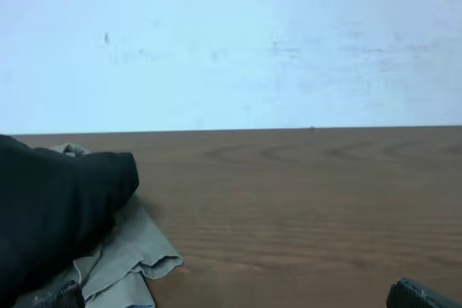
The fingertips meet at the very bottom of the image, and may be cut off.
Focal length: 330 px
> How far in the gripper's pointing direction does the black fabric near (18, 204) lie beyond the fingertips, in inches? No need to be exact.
5 inches
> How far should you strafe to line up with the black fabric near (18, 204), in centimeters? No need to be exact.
left by 15 centimeters
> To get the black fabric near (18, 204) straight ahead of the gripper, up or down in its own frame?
down
